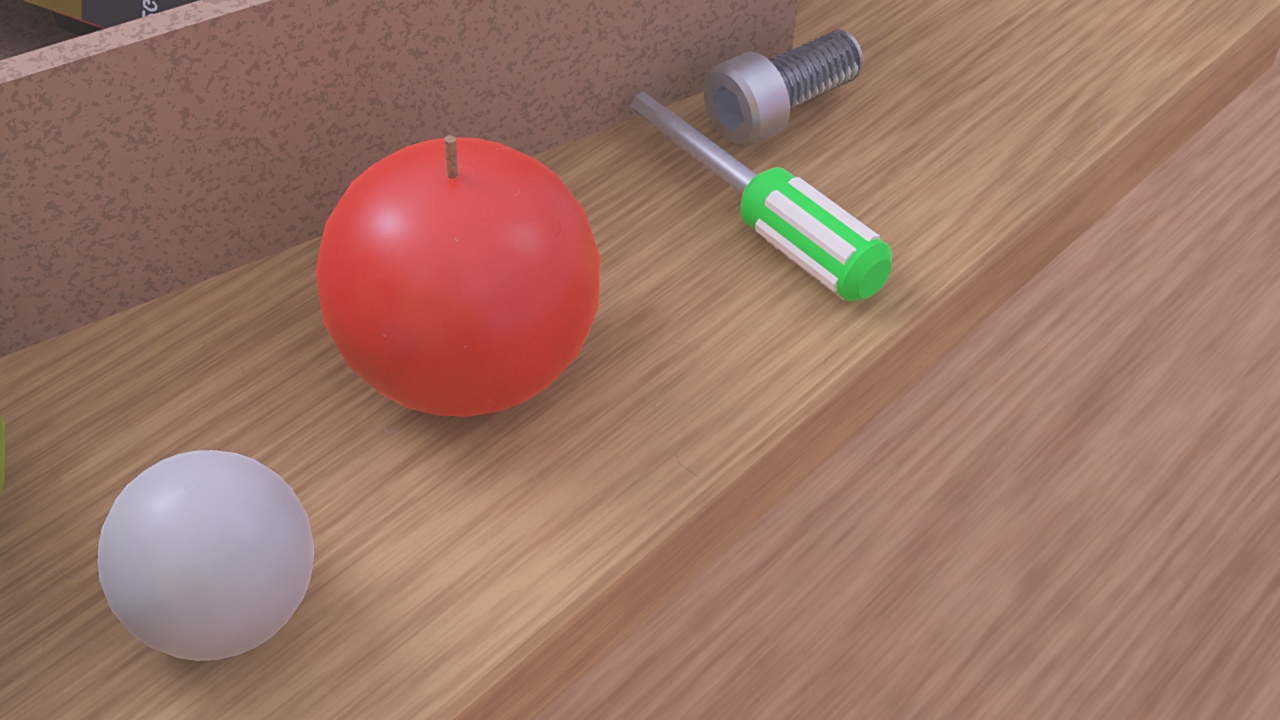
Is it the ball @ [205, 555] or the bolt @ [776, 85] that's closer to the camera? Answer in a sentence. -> That's the ball.
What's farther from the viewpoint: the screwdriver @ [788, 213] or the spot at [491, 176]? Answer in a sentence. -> It's the screwdriver @ [788, 213].
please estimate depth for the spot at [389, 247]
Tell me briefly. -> Maybe 0.345 metres.
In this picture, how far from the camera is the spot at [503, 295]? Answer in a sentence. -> I'd say 0.345 metres.
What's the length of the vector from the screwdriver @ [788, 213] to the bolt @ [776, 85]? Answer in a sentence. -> It comes to 0.051 metres.
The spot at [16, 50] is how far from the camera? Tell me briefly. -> Roughly 0.481 metres from the viewpoint.
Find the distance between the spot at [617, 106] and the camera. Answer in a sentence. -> It's about 0.464 metres away.
